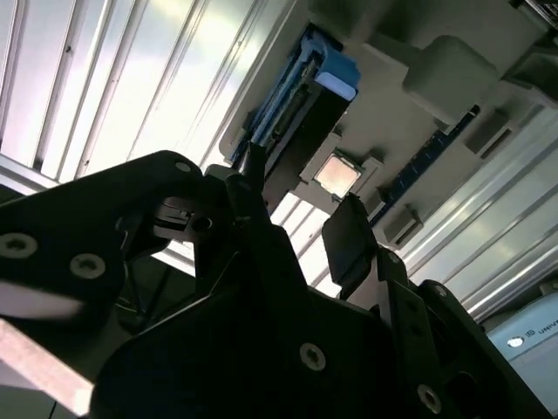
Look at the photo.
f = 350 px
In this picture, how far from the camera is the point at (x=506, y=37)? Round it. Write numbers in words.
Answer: Twenty-six centimetres
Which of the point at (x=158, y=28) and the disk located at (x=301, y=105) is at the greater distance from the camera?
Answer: The point at (x=158, y=28)
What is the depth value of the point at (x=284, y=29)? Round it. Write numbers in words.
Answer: Twenty-seven centimetres
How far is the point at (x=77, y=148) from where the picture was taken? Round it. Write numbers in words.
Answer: Thirty-four centimetres
